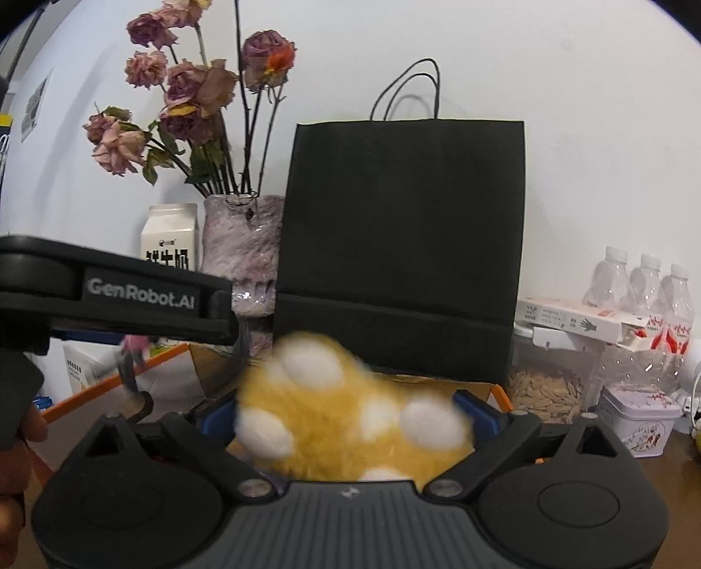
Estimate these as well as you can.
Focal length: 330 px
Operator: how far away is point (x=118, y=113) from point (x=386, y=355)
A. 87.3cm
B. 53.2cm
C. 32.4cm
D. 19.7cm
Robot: B.
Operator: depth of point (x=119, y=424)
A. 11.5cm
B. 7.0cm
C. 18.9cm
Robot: B.
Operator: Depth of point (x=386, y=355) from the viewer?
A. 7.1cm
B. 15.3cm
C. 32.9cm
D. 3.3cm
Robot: C.
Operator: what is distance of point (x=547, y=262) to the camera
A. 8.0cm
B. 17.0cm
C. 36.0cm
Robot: C.
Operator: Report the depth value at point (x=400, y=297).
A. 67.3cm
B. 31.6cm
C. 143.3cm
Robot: B.
